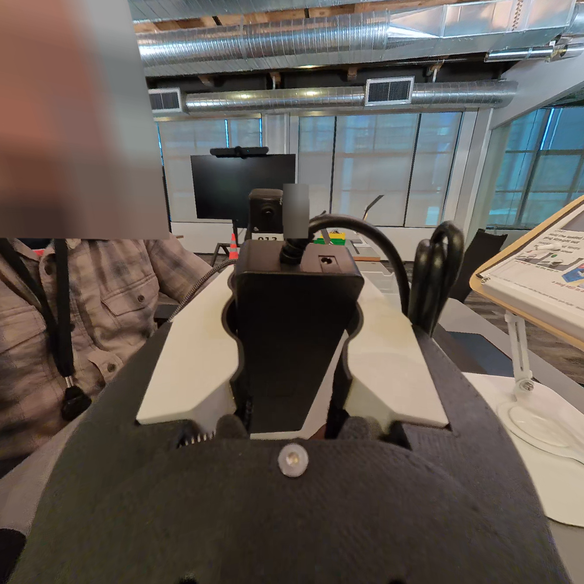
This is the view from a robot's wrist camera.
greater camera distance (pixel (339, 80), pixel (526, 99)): Pixel (339, 80)
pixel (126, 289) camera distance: 42 centimetres
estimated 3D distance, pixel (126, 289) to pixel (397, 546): 48 centimetres
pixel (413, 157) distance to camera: 469 centimetres
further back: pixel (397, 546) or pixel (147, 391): Pixel (147, 391)
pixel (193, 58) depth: 289 centimetres
